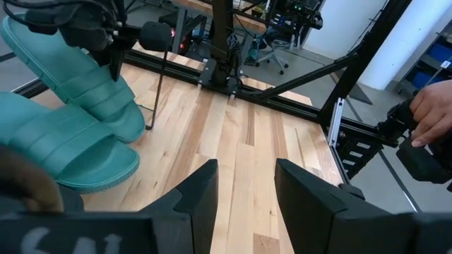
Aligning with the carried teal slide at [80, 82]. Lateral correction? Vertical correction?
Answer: Left: 223 millimetres and up: 8 millimetres
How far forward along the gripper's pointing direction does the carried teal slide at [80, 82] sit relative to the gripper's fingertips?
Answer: Approximately 232 millimetres
